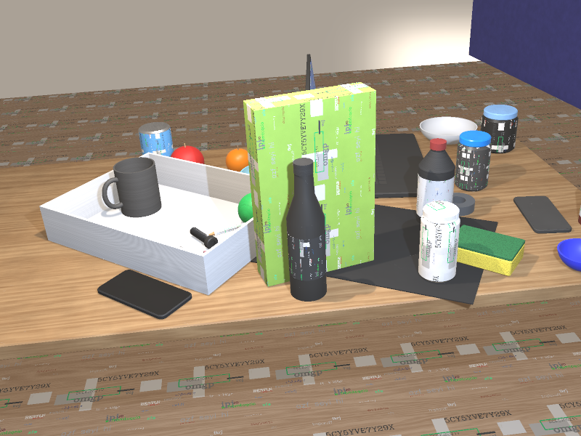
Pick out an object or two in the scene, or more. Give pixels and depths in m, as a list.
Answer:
- phone (144,293): 1.054 m

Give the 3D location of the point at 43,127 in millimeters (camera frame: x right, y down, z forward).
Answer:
(-1844, -674, 4753)

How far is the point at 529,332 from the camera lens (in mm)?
2374

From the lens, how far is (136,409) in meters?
2.12

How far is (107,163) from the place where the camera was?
5.217 ft

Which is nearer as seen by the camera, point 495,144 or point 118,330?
point 118,330

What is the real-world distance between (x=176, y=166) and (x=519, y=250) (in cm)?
73.2

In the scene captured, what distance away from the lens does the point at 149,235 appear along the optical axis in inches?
48.86

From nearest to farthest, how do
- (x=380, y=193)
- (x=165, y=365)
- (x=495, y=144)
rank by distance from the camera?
(x=380, y=193) → (x=495, y=144) → (x=165, y=365)

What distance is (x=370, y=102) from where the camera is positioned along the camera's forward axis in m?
0.99

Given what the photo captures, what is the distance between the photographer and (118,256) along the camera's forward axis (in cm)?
114.5

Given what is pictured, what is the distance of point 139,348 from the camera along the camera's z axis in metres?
2.40

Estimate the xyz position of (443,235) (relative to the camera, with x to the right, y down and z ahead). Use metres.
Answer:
(0.241, 0.028, 1.005)

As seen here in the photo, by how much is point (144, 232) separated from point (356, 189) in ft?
1.48

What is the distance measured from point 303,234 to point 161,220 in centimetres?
43.0

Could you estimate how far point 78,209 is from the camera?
1289mm

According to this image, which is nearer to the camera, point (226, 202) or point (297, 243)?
point (297, 243)

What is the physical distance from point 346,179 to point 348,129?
8.5 centimetres
